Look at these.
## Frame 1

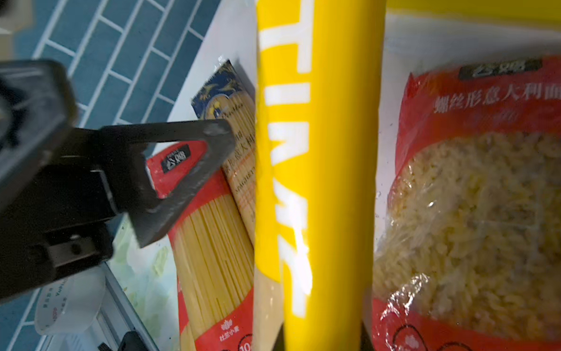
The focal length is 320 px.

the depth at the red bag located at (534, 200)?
Approximately 161 mm.
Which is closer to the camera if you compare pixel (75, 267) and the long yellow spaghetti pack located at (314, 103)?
The long yellow spaghetti pack located at (314, 103) sits closer.
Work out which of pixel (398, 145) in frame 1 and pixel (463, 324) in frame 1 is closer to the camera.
That would be pixel (463, 324) in frame 1.
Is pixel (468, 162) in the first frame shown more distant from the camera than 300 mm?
No
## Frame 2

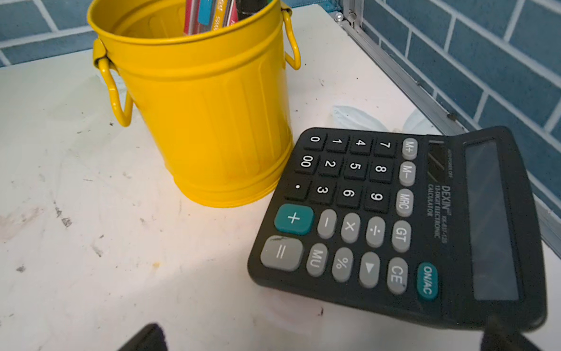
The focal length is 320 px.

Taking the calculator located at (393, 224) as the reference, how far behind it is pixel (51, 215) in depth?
I'd say 62 mm.
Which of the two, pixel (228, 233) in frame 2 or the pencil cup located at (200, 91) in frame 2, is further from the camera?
Pixel (228, 233) in frame 2 is the farther one.
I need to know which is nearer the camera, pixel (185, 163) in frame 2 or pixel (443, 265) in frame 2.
It's pixel (443, 265) in frame 2.
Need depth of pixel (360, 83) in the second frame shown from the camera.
About 298 mm.
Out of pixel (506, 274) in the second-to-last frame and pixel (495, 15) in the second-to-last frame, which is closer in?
Should be pixel (506, 274) in the second-to-last frame.
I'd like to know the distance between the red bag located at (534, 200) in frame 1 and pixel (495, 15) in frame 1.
It comes to 168 mm.
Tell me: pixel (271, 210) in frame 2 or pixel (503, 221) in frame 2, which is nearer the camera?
Pixel (503, 221) in frame 2 is in front.
